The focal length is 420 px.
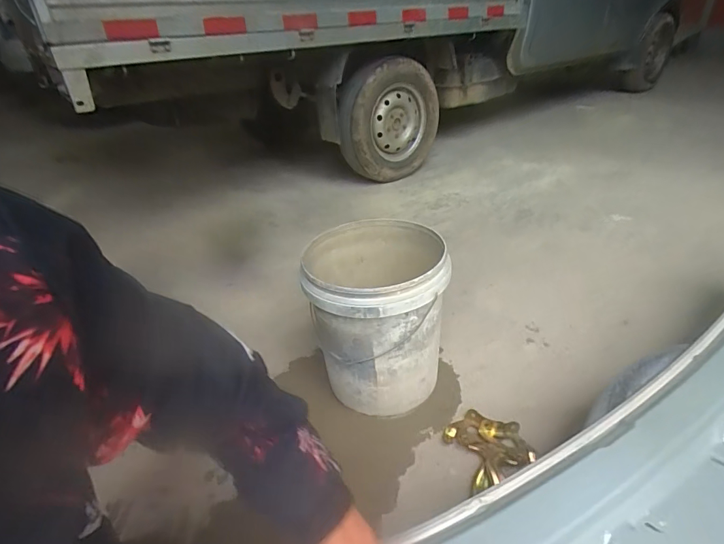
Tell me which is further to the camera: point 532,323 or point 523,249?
point 523,249

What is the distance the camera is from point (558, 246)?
5.242ft

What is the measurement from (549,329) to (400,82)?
154.3cm

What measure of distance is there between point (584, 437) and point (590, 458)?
41mm

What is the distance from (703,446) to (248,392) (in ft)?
2.057

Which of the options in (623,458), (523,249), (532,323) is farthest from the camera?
(523,249)

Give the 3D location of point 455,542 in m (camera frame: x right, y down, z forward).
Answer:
(0.107, 0.310, 0.476)

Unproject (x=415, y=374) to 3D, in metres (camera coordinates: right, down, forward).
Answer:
(0.117, 0.222, 0.903)

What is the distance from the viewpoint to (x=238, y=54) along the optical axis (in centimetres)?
155.9

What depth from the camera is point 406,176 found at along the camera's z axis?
241.5 cm

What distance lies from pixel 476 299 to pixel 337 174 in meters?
1.511

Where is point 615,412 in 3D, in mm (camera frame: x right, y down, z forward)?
(390, 216, 639)

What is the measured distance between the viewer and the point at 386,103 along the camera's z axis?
7.076 feet

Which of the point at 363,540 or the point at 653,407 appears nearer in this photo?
the point at 363,540

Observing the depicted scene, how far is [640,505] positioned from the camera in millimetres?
519

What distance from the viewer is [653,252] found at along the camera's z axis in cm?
146.4

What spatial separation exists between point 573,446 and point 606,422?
0.244ft

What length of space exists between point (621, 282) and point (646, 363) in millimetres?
687

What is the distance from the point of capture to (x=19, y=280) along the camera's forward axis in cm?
17.5

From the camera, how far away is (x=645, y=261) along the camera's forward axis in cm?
141.0

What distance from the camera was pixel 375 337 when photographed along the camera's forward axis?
0.801m

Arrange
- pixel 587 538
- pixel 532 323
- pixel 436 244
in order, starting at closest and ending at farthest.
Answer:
pixel 587 538
pixel 436 244
pixel 532 323

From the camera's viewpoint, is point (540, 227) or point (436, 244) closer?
point (436, 244)
